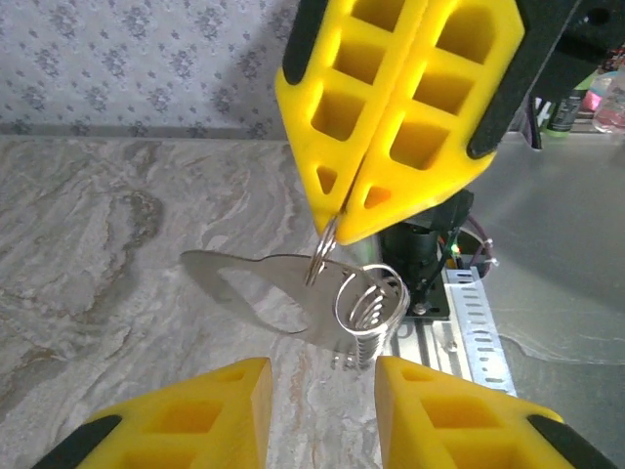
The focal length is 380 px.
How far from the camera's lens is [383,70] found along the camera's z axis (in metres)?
0.079

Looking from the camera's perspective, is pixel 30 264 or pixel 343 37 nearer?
pixel 343 37

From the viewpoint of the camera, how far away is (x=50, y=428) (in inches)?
13.58

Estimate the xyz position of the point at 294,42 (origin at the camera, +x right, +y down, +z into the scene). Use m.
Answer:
(-0.005, -0.042, 0.082)

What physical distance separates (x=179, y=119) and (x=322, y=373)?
1.838 ft

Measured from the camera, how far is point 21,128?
74.4 cm

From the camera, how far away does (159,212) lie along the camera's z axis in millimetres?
537

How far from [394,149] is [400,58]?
22mm

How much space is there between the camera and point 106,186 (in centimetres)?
57.5

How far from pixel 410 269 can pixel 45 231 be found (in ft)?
1.582

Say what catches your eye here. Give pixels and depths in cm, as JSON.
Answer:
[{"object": "table", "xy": [99, 254], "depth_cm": 48.3}, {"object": "keys", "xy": [321, 256], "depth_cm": 9.4}]

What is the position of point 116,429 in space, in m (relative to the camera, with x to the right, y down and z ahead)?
(-0.032, 0.031, 0.061)

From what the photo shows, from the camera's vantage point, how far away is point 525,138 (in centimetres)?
67.1

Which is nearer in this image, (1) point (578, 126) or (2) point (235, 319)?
(2) point (235, 319)

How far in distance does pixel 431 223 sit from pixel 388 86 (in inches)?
12.68

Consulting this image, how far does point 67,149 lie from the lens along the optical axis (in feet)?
2.094

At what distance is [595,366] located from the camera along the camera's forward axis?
38.9cm

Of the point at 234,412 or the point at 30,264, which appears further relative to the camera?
the point at 30,264
